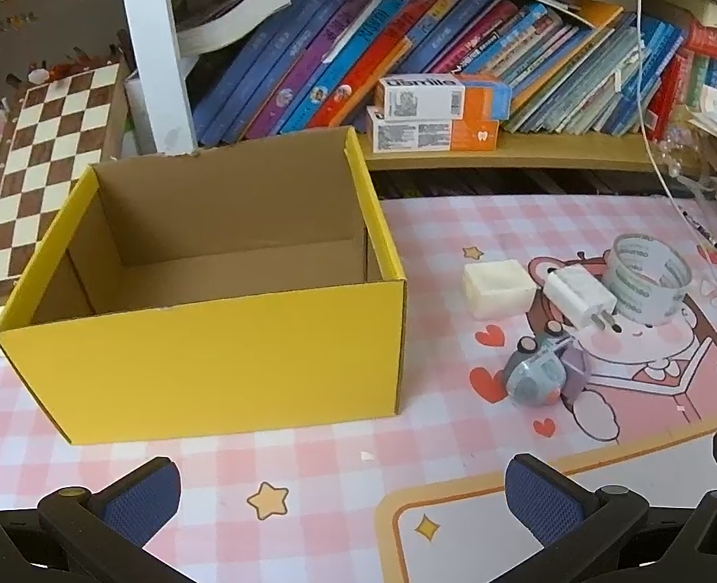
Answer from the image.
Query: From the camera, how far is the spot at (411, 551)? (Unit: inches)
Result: 10.1
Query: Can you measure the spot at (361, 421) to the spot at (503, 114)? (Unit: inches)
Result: 15.3
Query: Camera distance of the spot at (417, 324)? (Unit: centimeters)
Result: 39.9
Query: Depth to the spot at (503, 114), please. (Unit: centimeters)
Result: 52.9
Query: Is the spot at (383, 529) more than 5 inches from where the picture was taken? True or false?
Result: true
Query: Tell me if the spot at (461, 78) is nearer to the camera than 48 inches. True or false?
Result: true
